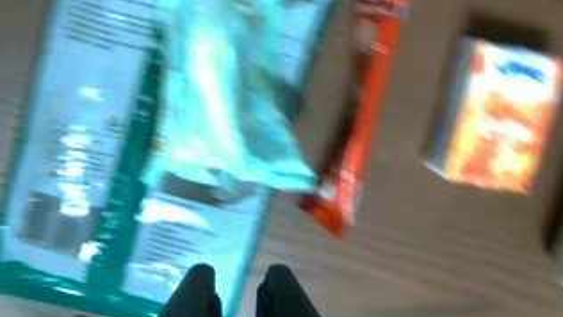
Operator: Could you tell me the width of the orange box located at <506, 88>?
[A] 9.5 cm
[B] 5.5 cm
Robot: [B] 5.5 cm
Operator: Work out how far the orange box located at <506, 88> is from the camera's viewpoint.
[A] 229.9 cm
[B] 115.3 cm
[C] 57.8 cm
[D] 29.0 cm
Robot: [D] 29.0 cm
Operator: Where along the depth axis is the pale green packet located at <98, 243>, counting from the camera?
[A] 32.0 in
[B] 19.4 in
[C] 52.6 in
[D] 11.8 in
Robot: [D] 11.8 in
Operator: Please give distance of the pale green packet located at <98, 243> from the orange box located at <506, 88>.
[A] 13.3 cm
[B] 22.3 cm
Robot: [B] 22.3 cm
